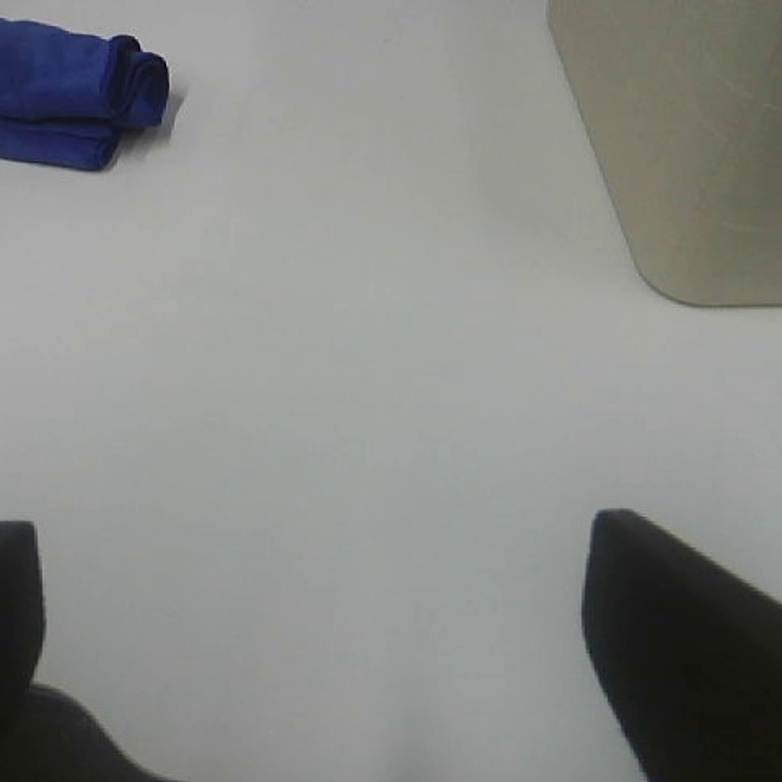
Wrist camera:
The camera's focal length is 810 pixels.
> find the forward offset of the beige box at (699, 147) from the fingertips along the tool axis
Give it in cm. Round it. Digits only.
28
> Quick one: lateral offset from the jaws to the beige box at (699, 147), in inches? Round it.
7 to the right
